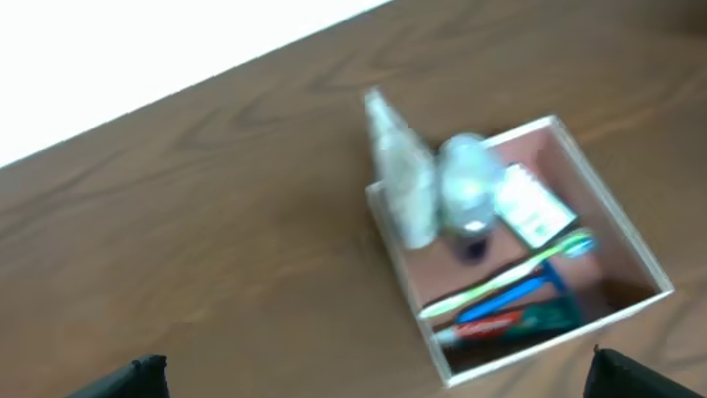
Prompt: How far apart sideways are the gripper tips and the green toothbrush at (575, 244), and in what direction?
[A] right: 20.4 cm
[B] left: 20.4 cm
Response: [A]

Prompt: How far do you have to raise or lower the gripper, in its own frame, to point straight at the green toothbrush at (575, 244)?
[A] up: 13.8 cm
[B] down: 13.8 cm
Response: [B]

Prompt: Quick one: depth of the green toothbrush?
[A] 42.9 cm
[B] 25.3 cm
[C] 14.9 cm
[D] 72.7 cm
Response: [A]

